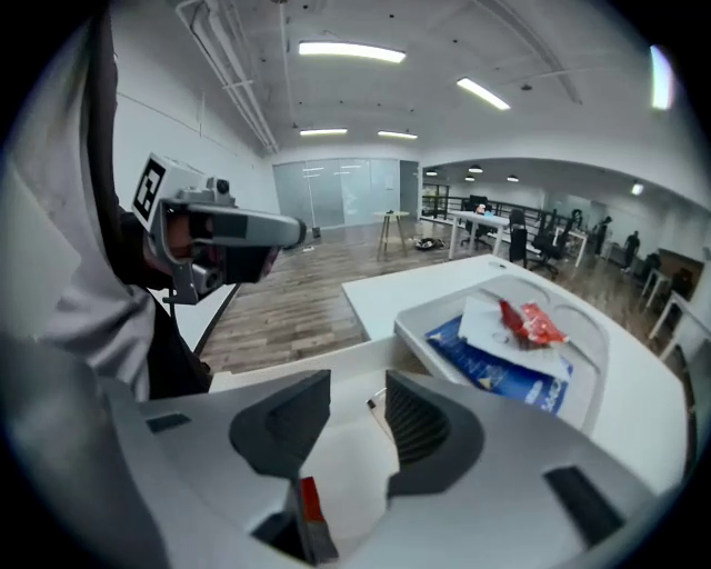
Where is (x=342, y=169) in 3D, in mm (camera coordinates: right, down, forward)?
(-500, -3833, 4597)

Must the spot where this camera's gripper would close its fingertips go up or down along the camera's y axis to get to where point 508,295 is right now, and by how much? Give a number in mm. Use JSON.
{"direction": "up", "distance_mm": 48}

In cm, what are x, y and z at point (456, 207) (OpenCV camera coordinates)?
(349.8, -301.1, 516.5)

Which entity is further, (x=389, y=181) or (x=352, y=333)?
(x=389, y=181)

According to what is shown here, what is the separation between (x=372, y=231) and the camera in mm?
4472

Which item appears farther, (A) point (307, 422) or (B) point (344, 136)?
(B) point (344, 136)

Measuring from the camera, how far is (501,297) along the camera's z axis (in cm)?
17.6

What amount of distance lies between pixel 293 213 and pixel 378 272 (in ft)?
13.677

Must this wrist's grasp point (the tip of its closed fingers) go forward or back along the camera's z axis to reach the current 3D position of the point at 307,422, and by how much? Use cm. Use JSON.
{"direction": "back", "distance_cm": 3.0}

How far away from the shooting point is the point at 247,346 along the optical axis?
4.003 ft

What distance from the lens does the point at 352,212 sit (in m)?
5.249

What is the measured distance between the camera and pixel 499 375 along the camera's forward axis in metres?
0.088

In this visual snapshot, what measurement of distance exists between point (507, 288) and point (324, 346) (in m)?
1.203

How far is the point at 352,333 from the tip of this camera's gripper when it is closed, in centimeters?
124.5

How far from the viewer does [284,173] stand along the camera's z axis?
14.143 feet

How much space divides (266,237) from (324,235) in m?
4.693

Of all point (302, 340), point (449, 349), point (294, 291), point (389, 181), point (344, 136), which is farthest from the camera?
point (389, 181)

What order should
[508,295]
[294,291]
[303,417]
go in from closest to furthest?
[303,417], [508,295], [294,291]

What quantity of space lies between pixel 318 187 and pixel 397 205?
107.11 inches

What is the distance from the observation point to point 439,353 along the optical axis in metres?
0.122

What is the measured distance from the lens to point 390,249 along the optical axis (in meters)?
3.026

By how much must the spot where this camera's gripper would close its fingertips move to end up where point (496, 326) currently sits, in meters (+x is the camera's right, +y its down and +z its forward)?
(0.124, -0.023, 0.011)

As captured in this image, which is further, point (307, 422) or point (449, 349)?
point (449, 349)

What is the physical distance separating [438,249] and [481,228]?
884 millimetres

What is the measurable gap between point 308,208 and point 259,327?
15.206 feet

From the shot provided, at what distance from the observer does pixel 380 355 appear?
170mm

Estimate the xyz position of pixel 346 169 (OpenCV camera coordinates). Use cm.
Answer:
(-39.6, -384.2, 461.2)
